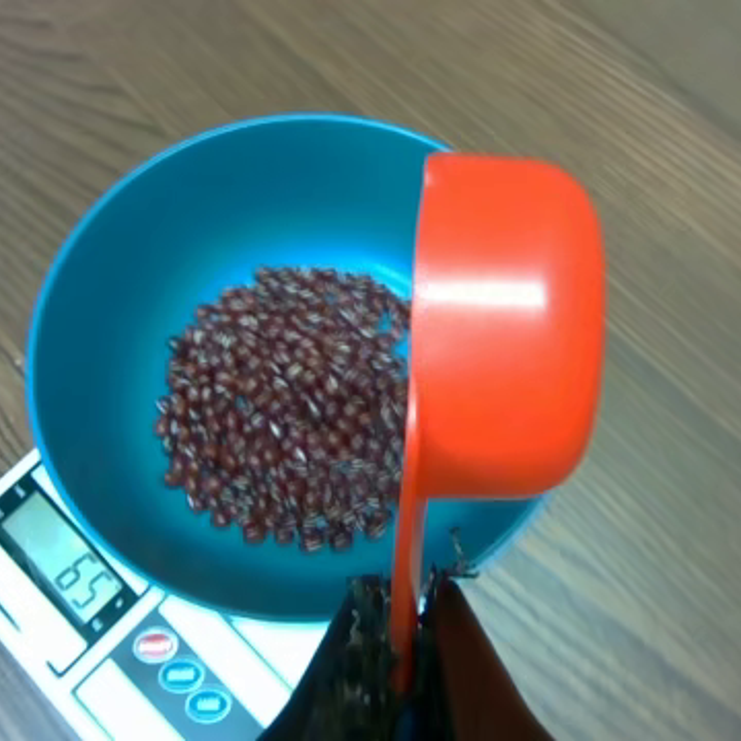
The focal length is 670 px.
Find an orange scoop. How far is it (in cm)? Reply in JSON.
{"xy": [507, 299], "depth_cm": 9.2}
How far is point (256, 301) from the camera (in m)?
0.27
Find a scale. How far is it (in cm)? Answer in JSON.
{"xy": [155, 669], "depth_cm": 24.0}
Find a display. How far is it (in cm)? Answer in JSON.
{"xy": [73, 573], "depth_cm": 25.0}
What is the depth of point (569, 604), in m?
0.28
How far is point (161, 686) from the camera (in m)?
0.24
